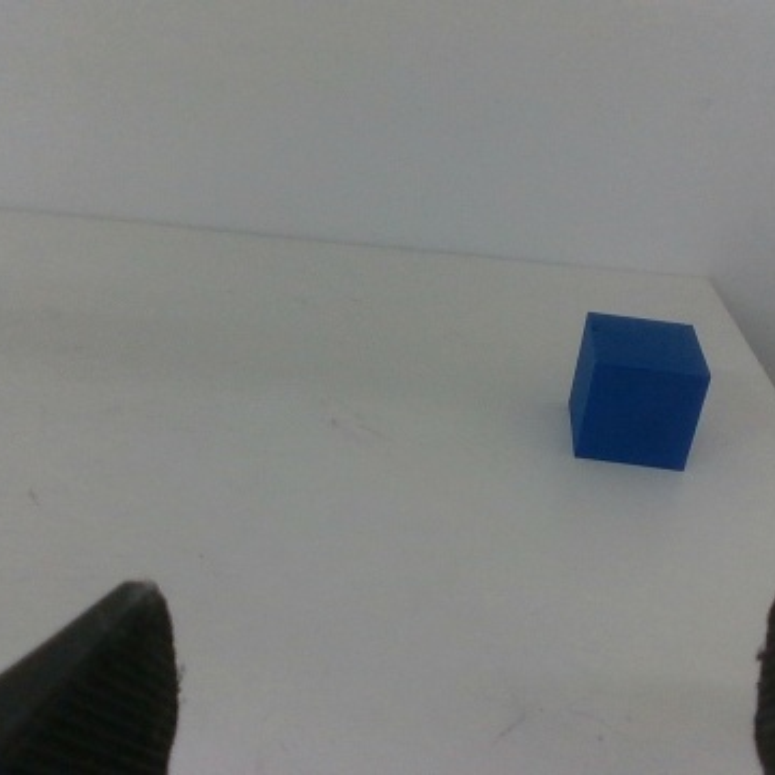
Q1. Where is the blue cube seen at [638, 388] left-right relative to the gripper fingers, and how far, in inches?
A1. Roughly 3.5 inches to the right for the blue cube seen at [638, 388].

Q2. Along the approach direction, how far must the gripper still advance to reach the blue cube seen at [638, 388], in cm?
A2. Roughly 30.5 centimeters.

